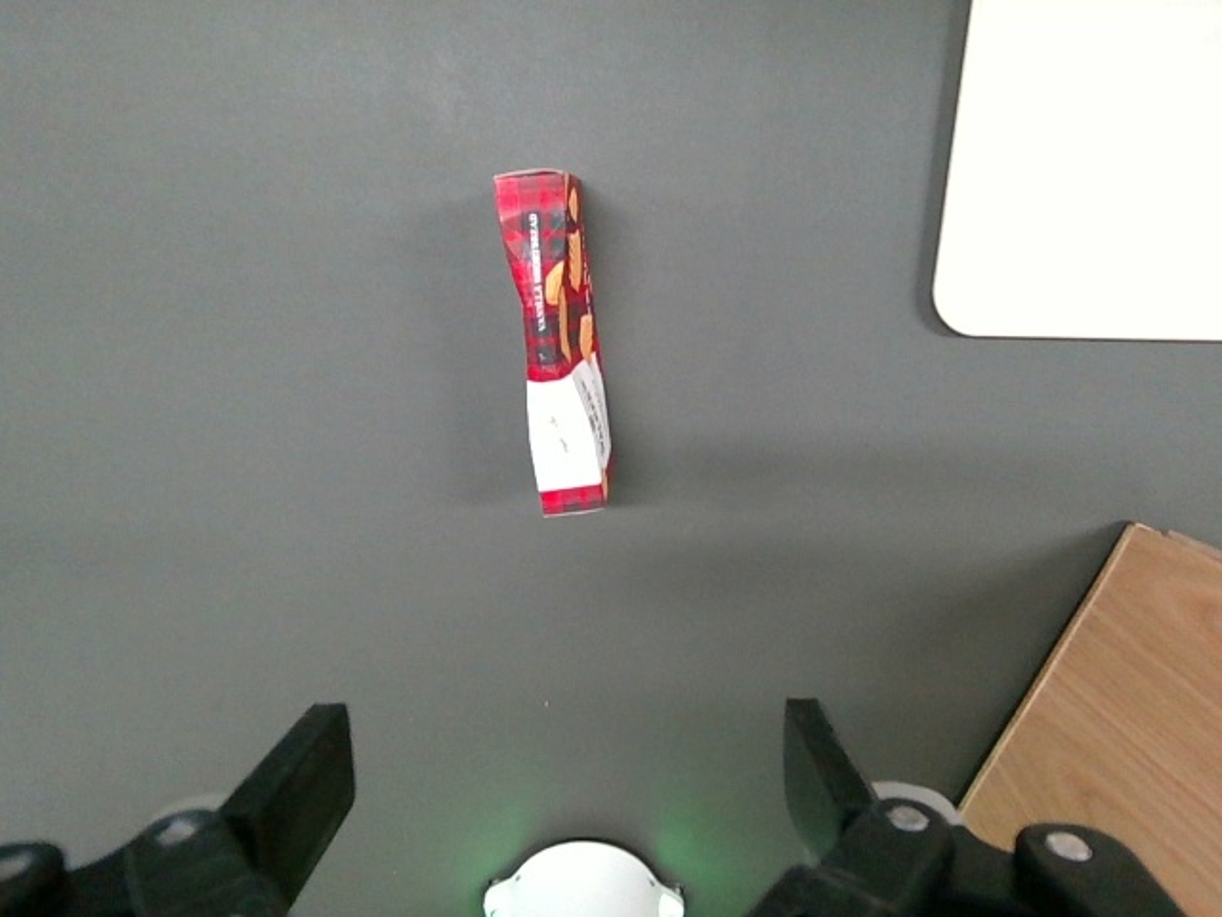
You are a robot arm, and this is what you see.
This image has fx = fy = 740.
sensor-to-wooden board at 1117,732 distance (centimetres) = 53
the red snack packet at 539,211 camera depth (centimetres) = 43
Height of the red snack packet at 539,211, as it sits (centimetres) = 11
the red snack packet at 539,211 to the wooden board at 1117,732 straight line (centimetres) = 54
